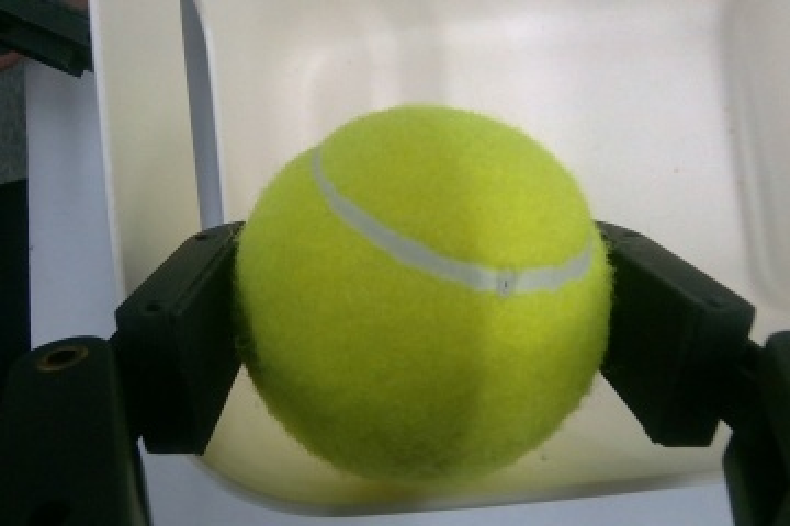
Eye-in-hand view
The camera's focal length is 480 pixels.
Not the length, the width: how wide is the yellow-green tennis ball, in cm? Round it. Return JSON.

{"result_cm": 6}

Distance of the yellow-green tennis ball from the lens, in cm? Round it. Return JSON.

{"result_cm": 7}

